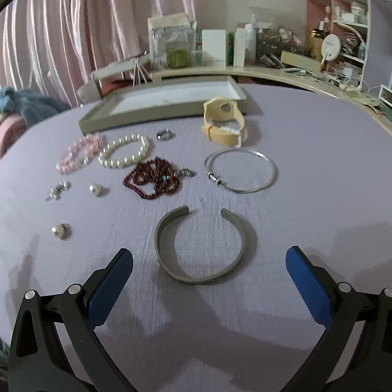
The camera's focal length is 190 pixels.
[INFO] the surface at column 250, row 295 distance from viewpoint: 10.6 cm
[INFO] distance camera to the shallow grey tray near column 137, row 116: 27.1 cm
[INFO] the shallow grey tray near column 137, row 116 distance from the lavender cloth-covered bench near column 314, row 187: 27.0 cm
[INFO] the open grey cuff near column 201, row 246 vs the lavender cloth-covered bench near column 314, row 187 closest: the open grey cuff
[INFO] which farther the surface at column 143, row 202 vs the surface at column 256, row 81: the surface at column 256, row 81
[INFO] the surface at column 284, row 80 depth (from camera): 56.1 cm
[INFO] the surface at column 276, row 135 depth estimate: 22.9 cm
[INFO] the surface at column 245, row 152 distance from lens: 20.5 cm
